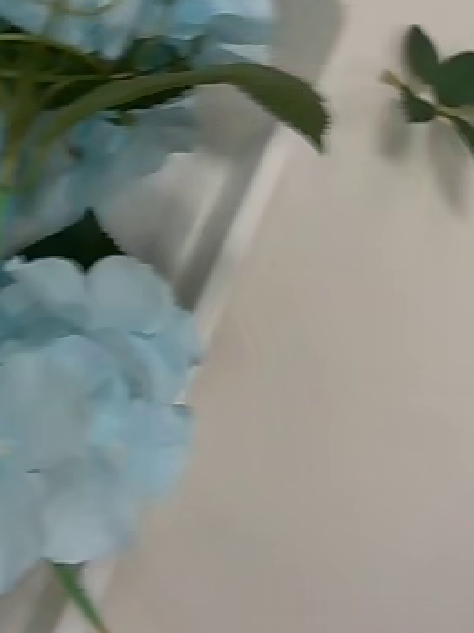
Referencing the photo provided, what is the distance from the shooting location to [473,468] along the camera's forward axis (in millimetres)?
437

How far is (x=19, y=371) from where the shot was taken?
207 millimetres

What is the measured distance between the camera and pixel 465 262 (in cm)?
45.4

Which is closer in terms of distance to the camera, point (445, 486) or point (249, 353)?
point (249, 353)

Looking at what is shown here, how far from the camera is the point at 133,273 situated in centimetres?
26.2

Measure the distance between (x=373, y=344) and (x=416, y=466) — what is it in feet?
0.240

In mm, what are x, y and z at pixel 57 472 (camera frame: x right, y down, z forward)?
(-53, 45, 214)

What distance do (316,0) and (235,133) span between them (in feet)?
0.308

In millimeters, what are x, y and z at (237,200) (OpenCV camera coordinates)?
(0, -57, 346)

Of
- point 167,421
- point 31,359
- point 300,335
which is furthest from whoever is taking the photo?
point 300,335

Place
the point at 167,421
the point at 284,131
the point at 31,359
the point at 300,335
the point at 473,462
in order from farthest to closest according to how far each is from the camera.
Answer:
1. the point at 473,462
2. the point at 300,335
3. the point at 284,131
4. the point at 167,421
5. the point at 31,359

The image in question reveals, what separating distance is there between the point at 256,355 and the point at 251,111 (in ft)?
0.415

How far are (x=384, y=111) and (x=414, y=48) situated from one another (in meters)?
0.051

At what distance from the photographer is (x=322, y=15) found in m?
0.292

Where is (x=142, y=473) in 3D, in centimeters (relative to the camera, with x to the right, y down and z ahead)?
(-3.1, 5.1, 23.8)

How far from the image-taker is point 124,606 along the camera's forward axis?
0.336m

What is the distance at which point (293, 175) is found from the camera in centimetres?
40.3

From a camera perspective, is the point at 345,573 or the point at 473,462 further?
the point at 473,462

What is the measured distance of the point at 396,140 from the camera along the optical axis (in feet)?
1.447

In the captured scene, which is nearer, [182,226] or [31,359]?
[31,359]

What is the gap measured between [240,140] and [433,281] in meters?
0.156

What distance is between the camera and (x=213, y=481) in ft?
1.188

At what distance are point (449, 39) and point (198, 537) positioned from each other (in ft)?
1.174
